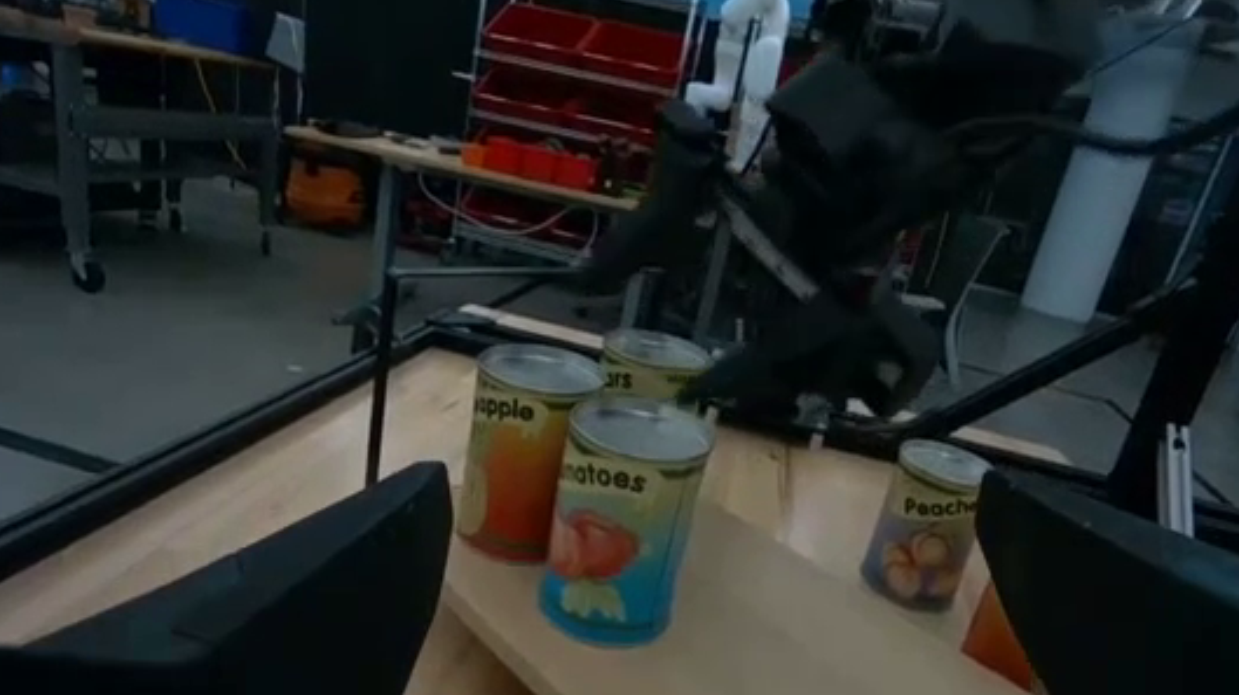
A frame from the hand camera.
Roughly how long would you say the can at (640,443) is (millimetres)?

I'd put the can at (640,443) at 115 millimetres.

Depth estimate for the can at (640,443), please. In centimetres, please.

Estimated at 33.7 centimetres.

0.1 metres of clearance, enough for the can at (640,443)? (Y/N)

Y

